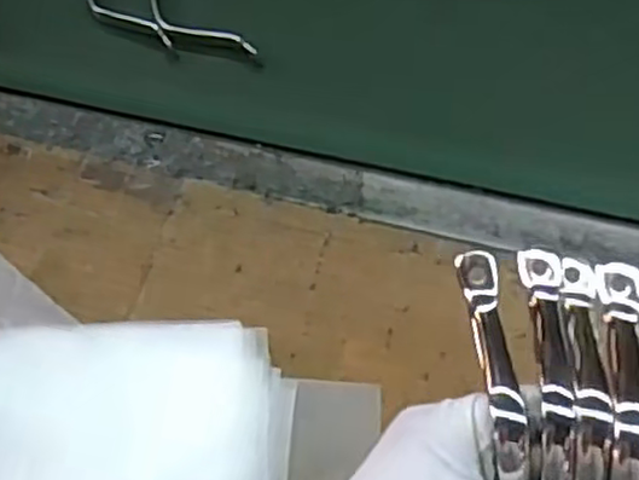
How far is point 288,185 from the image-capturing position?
1.573ft

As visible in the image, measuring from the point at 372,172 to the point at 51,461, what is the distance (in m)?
0.24

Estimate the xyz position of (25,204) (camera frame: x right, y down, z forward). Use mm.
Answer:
(-181, -21, 474)

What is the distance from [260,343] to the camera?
416 millimetres

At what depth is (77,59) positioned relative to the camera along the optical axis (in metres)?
0.52

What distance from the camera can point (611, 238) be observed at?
0.47m

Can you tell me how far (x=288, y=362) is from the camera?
1.416 feet

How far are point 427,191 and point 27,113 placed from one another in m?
0.26

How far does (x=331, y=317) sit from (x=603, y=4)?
0.959ft

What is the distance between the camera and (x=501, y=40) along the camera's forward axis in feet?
1.78

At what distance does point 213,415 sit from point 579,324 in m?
0.18

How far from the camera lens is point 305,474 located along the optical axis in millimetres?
404

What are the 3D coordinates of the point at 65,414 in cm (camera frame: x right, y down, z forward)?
(-12.8, 8.8, 39.4)

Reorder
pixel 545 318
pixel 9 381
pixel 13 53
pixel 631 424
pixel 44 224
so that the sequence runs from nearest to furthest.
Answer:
pixel 631 424, pixel 545 318, pixel 9 381, pixel 44 224, pixel 13 53

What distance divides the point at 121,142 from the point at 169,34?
0.09 meters

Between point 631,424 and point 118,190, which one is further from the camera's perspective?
point 118,190

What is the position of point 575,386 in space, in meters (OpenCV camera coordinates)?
(0.092, 0.053, 0.301)

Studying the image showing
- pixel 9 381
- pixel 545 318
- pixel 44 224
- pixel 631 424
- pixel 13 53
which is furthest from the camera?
pixel 13 53

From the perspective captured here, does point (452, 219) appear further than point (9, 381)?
Yes

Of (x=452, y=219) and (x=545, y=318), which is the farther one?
(x=452, y=219)

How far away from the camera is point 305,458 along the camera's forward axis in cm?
40.7

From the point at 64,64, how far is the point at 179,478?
0.944 feet

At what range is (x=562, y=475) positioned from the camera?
299mm
